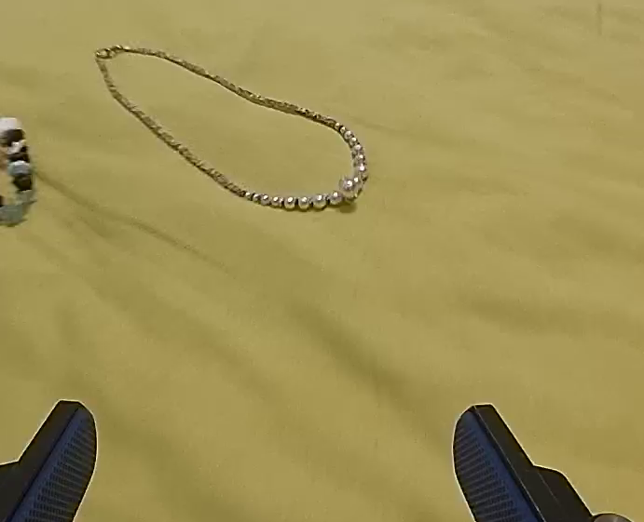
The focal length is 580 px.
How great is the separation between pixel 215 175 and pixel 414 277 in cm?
9.7

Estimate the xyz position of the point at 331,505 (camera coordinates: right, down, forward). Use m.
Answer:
(0.004, 0.074, 0.163)

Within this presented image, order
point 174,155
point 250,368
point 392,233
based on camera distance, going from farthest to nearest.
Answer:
1. point 174,155
2. point 392,233
3. point 250,368

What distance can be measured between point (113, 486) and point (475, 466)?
12.3 centimetres

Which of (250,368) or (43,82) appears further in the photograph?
(43,82)

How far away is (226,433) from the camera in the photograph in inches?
7.09

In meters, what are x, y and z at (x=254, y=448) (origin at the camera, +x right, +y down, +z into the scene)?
(-0.021, 0.060, 0.176)

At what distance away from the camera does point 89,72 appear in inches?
11.64

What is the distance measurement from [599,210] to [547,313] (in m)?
0.058

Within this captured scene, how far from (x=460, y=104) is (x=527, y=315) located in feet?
0.370

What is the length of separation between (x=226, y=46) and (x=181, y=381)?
19.3 cm

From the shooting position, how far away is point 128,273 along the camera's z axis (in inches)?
8.68

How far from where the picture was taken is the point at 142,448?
0.178 meters

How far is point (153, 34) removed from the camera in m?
0.313

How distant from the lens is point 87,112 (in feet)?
0.905

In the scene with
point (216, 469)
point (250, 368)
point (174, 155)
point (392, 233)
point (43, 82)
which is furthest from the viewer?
point (43, 82)

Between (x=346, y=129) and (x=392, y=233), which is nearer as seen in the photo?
(x=392, y=233)

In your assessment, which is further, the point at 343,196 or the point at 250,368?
the point at 343,196

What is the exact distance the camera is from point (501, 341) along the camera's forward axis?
19.1 centimetres

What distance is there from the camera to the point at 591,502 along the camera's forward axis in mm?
156

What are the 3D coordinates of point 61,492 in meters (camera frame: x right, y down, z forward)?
(-0.045, 0.041, 0.088)

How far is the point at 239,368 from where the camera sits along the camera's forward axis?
194 millimetres

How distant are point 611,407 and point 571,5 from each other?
261 mm
